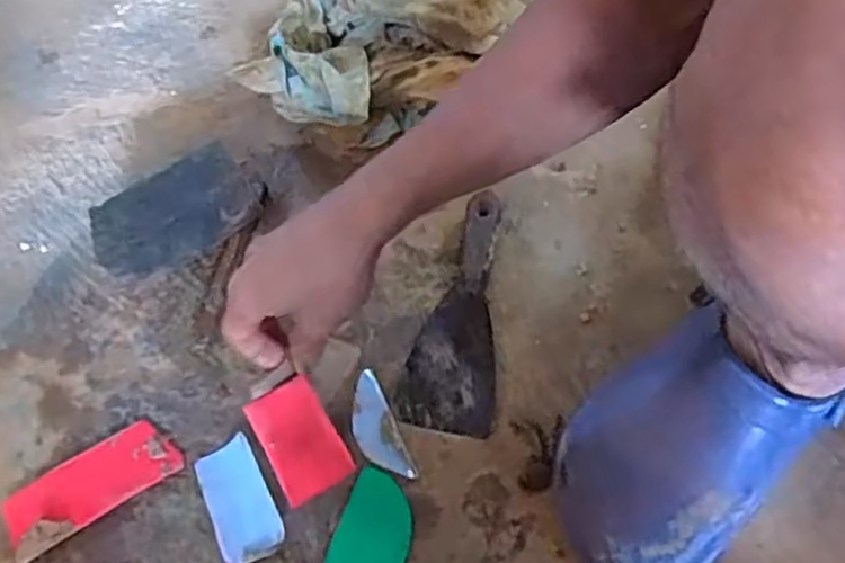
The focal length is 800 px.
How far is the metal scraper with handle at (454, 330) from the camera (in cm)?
57.7
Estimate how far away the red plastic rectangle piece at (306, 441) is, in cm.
52.3
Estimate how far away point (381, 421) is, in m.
0.534
